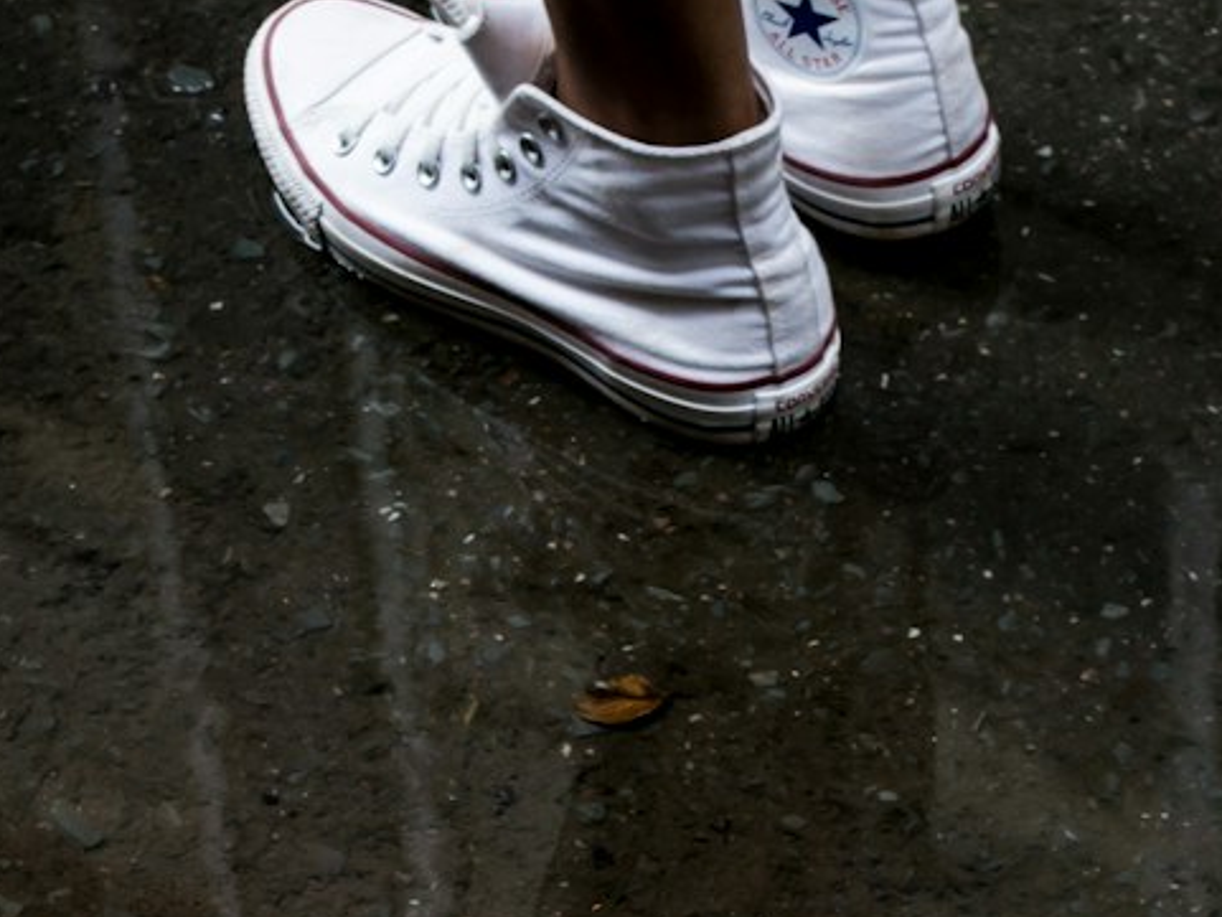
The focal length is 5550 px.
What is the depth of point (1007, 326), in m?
2.173
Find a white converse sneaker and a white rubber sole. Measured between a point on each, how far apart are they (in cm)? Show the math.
White converse sneaker: pixel (544, 219), depth ≈ 209.8 cm
White rubber sole: pixel (529, 321), depth ≈ 213.2 cm
Offset across the image ≈ 3.5 cm
Depth offset = 213.2 - 209.8 = 3.4 cm
Distance = sqrt(offset across the image^2 + depth offset^2) = sqrt(3.5^2 + 3.4^2) = 4.9 cm
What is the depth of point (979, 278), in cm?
219.3
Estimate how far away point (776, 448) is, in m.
2.116
